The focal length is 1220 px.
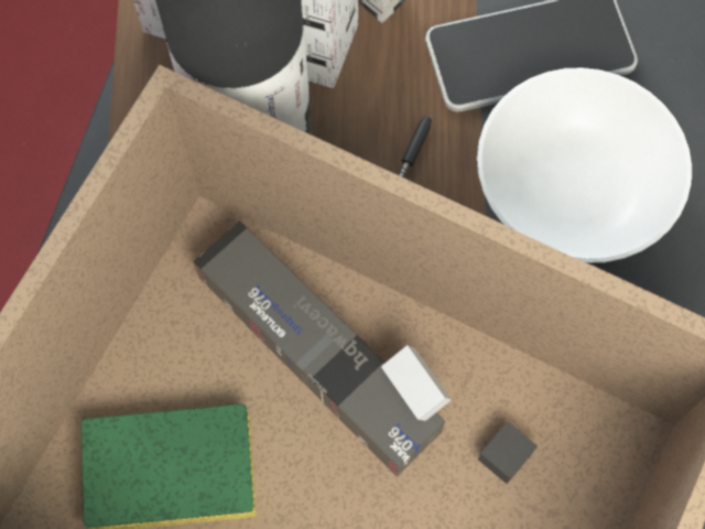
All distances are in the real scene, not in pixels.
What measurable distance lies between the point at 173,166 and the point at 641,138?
1.132 feet

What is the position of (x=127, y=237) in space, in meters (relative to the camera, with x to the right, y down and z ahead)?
(-0.148, -0.018, 0.796)

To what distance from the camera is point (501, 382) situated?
85.0 centimetres

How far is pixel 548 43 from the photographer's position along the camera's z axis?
0.937 metres

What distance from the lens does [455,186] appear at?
0.905 metres

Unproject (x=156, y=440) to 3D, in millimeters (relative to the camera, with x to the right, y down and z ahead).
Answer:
(-130, 117, 809)

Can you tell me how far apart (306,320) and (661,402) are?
0.800 ft

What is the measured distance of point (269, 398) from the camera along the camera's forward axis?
0.846 m

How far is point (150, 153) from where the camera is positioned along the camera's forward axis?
76.8cm

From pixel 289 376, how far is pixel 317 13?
9.94 inches

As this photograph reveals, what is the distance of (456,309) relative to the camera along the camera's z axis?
2.771ft

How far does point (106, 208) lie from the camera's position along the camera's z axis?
0.740 metres

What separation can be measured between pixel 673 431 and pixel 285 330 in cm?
27.3

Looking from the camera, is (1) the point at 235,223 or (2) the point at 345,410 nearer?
(2) the point at 345,410

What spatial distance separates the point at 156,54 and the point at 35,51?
114.5 centimetres

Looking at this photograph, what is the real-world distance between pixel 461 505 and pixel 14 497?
30.1cm

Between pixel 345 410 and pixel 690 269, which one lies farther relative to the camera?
pixel 690 269

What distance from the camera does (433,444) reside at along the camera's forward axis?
0.835 meters

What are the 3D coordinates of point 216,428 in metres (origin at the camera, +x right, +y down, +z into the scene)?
(-0.091, 0.109, 0.812)

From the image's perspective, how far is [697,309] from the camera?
872mm
